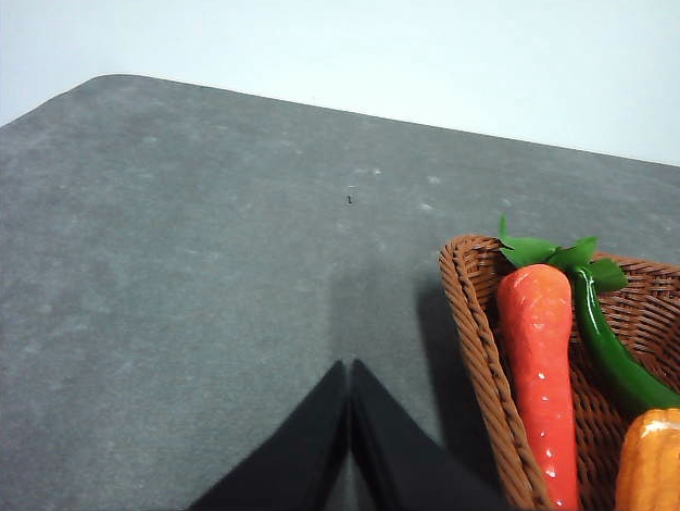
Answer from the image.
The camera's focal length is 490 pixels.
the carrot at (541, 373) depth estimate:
247 mm.
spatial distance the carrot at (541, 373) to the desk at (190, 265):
241 mm.
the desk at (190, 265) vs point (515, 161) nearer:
The desk at (190, 265).
